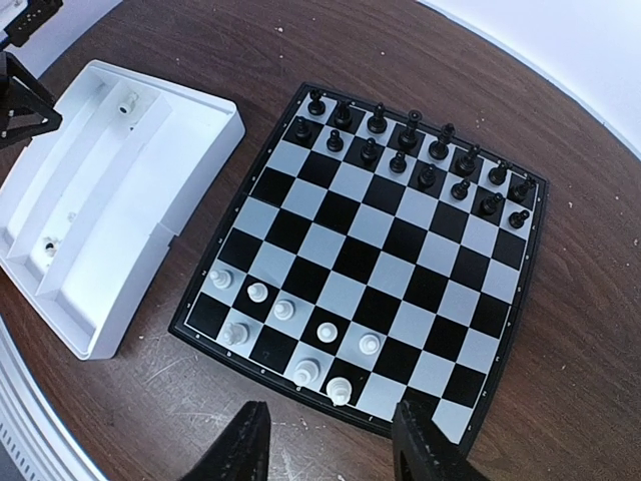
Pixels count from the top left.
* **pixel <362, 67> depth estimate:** 362 millimeters
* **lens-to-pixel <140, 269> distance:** 272 millimeters
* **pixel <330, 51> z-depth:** 371 millimeters
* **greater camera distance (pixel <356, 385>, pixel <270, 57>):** pixel <270, 57>
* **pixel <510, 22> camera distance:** 351 millimeters
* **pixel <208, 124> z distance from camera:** 340 millimeters
